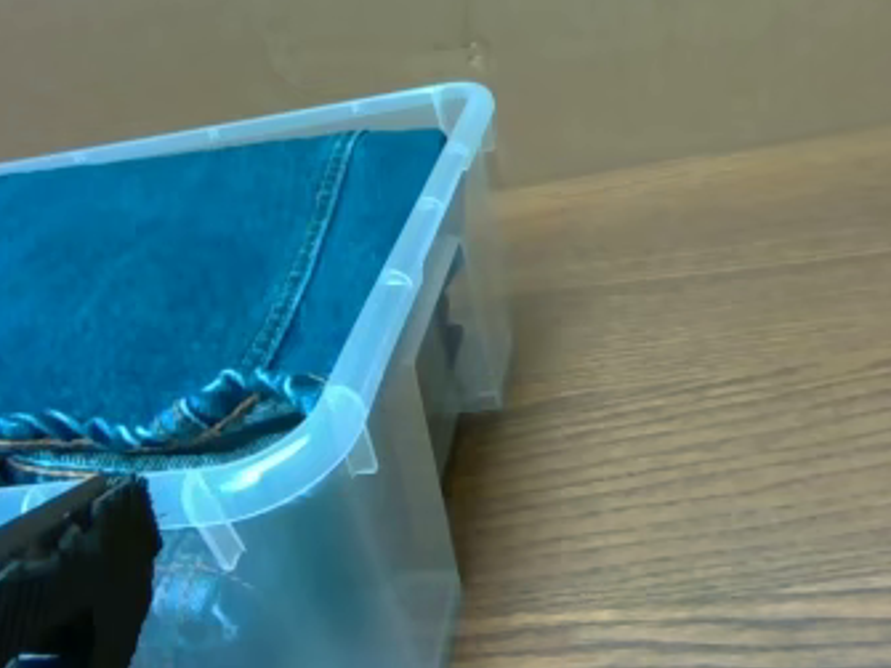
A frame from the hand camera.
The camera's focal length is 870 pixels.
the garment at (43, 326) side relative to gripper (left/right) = Left
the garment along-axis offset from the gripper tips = 0.190 m
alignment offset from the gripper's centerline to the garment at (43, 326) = Left 0.185 m, down 0.096 m
